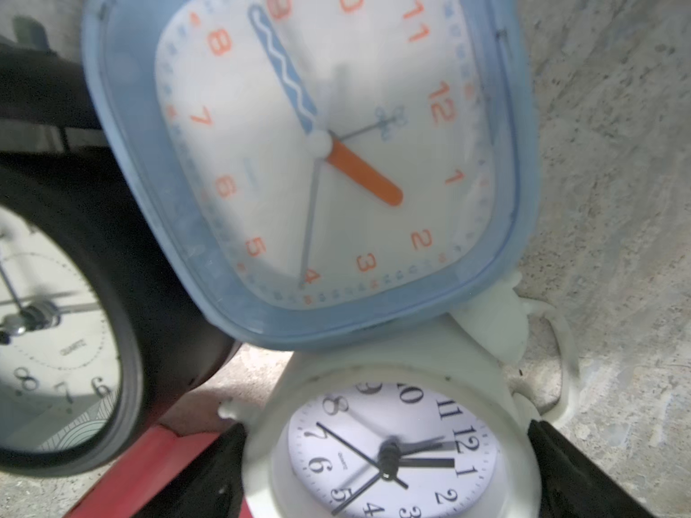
* **vertical aim offset for the blue clock at (x=321, y=136), gripper frame:** 8.1cm up
* **shift to point the fingers at the black round clock at (x=78, y=338):** 8.3cm to the left and 3.5cm up
* **the white clock at (x=390, y=448) left-right offset relative to the gripper:** 0.2cm to the right
* **the blue clock at (x=321, y=136) horizontal offset from tool tip:** 1.7cm to the left
* **fingertip approach offset of the blue clock at (x=321, y=136):** 2.2cm
